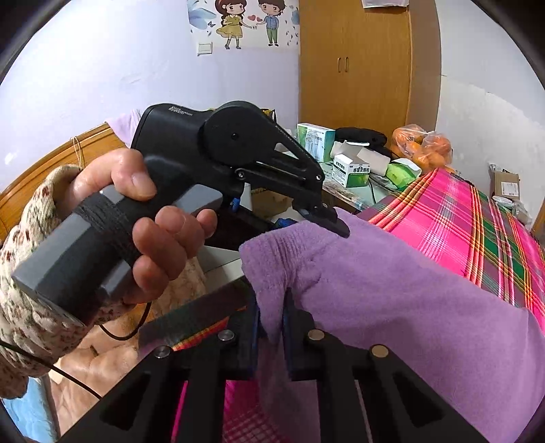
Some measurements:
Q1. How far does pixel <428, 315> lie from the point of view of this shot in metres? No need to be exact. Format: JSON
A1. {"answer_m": 0.11}

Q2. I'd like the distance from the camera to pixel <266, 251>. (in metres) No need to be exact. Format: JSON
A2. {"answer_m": 0.13}

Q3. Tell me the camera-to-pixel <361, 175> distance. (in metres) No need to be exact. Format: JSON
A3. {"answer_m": 0.55}

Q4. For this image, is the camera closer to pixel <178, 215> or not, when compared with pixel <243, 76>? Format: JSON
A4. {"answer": true}

